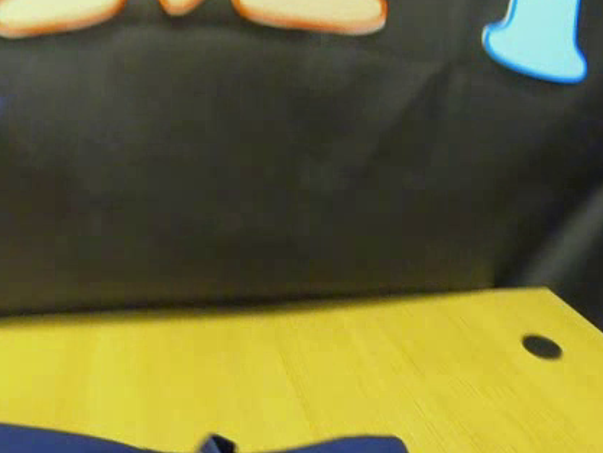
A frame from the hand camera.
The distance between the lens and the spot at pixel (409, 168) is 43.9 cm.
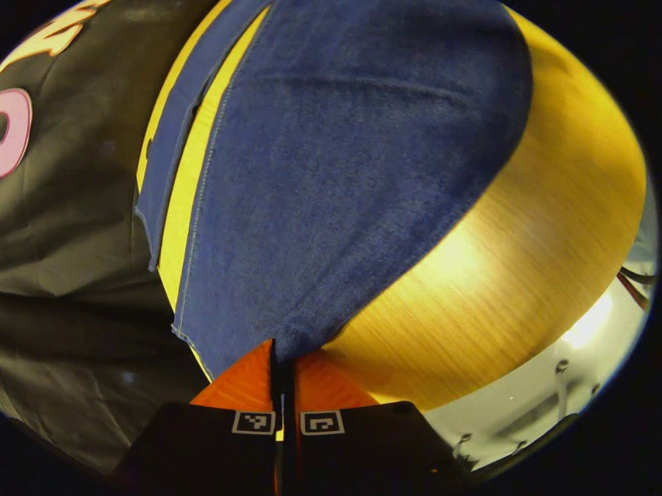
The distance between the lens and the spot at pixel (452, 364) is 8.0 cm.
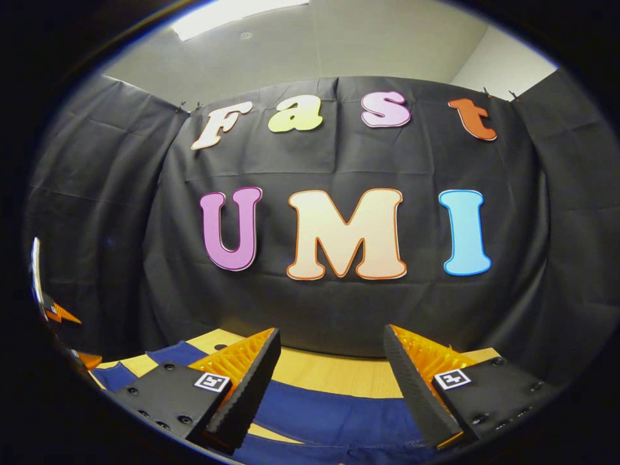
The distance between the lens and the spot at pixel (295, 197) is 63.4 cm.
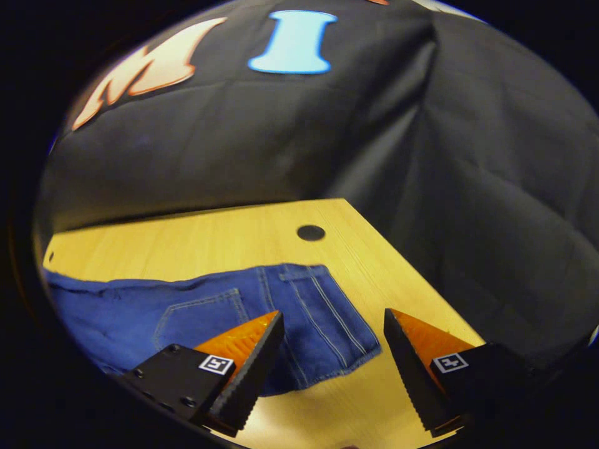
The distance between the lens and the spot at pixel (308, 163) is 46.9 cm.
